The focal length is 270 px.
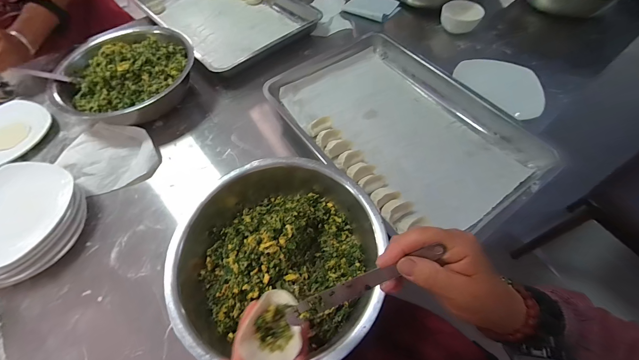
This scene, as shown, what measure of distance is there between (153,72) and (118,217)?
29.8cm

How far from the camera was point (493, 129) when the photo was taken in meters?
0.539

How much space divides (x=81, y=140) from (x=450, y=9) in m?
0.928

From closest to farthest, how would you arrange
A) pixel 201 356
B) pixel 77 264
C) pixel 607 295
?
pixel 201 356
pixel 77 264
pixel 607 295

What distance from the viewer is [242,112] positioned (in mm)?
602

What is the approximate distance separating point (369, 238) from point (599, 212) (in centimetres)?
72.5

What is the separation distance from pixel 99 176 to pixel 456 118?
722mm

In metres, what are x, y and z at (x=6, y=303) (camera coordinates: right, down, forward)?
(-0.482, 0.190, 0.415)

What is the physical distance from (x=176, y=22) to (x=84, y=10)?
32.7 centimetres

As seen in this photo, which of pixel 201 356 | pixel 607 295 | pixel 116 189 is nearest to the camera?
pixel 201 356

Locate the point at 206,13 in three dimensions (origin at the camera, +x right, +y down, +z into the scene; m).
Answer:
(-0.348, -0.511, 0.829)

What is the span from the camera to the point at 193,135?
1.890 feet

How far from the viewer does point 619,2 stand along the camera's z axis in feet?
2.416

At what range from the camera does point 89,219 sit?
480mm

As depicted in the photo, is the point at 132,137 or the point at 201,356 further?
the point at 132,137

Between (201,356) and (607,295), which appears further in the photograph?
(607,295)

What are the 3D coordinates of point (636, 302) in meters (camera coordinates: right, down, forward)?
(1.240, 0.479, 1.052)

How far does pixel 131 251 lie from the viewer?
1.479 ft

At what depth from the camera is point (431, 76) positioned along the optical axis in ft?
1.988

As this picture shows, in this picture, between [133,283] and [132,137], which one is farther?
[132,137]

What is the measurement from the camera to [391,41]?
0.662 m

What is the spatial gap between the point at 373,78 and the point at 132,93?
1.712 ft

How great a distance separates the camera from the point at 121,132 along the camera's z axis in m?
0.555
